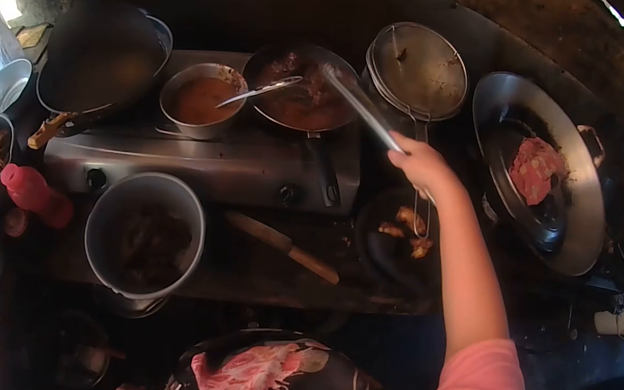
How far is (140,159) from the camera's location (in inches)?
24.75

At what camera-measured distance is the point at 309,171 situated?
68.3 cm

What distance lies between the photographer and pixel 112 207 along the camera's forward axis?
1.924 feet

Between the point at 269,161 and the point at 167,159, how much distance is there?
21.3cm

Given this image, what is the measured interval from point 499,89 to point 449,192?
0.553 m

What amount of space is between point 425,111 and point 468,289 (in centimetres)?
45.3

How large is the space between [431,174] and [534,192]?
0.468 m

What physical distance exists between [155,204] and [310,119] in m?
0.370

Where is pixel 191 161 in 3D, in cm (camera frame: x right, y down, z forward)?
(-24.3, -7.4, 65.7)

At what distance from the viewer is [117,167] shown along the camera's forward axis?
2.003 ft

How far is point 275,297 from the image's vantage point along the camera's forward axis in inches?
25.97

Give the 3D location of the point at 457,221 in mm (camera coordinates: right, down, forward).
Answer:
(182, 28, 390)

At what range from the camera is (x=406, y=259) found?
69.2 centimetres

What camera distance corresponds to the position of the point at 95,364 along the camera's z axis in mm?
931

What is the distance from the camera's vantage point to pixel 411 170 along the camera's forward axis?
447 mm

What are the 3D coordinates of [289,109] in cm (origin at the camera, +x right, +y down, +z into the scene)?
(-4.3, -17.9, 68.1)

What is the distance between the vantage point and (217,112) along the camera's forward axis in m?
0.631

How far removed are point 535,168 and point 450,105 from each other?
0.850 feet
